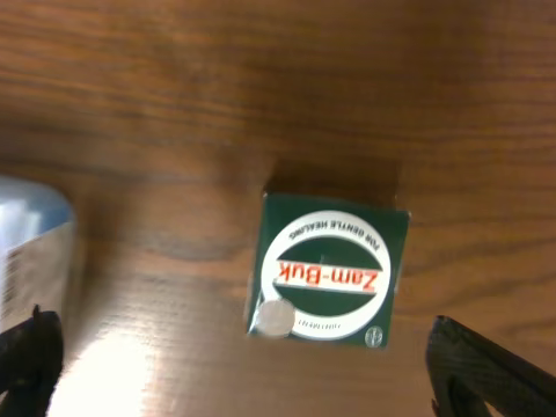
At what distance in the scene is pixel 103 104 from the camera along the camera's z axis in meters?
0.165

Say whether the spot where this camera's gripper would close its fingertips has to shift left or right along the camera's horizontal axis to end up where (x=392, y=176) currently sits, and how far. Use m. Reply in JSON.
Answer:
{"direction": "right", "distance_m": 0.063}

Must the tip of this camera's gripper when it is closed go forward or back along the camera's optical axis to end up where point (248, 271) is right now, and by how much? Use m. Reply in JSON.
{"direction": "forward", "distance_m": 0.088}

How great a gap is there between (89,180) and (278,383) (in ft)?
0.450

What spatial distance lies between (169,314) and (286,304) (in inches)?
2.41

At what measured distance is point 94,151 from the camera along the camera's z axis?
0.166 meters

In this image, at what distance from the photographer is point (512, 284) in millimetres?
201

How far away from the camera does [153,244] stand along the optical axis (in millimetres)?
175

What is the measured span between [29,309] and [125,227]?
0.052m

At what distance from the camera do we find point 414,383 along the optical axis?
0.201 meters

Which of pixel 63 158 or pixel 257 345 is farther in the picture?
pixel 257 345

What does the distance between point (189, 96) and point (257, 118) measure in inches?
1.30

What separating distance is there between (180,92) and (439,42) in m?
0.123

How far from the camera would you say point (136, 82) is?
166 millimetres

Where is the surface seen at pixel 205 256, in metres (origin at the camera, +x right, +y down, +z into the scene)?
(-0.035, 0.023, 0.179)

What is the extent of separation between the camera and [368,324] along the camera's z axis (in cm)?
16.6

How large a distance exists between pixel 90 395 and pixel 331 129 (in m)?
0.177

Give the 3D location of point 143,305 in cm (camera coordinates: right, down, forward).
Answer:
(-6.6, 4.7, 17.8)

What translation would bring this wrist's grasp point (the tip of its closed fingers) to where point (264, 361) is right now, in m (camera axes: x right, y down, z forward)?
(0.002, 0.043, 0.095)

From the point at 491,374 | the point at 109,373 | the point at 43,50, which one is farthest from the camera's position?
the point at 109,373

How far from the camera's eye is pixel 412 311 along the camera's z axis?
19.6cm

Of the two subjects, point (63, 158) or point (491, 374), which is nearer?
point (491, 374)

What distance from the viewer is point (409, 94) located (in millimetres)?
183

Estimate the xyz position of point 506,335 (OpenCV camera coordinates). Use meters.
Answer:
(0.117, 0.065, 0.204)

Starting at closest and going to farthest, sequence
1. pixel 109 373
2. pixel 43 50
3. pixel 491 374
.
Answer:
pixel 491 374 < pixel 43 50 < pixel 109 373

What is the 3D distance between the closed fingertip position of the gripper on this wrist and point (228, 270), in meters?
0.088

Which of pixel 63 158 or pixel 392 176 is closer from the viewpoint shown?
pixel 63 158
